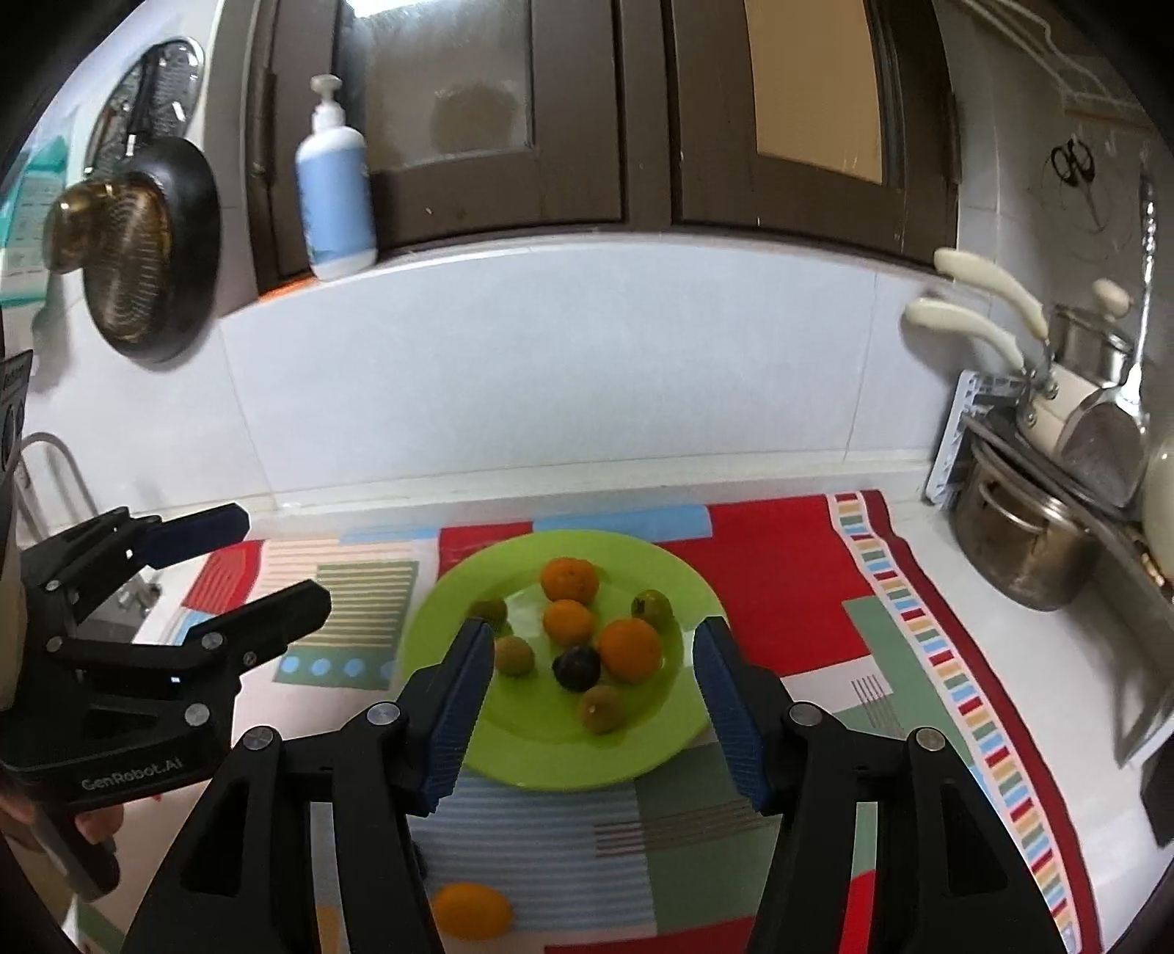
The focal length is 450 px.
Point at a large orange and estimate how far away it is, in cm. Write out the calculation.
Location: (629, 643)
Edge pixels: (600, 657), (660, 644)
Apparent size = √((660 − 600)² + (657 − 644)²) = 61 px
True size ≈ 3.7 cm
Depth = focal length × true size / apparent size = 450 × 3.7 / 61 = 27.3 cm
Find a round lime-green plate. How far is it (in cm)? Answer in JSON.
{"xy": [532, 740], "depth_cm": 23.4}
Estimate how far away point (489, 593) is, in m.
0.333
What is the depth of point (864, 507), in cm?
39.4
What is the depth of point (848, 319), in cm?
32.9
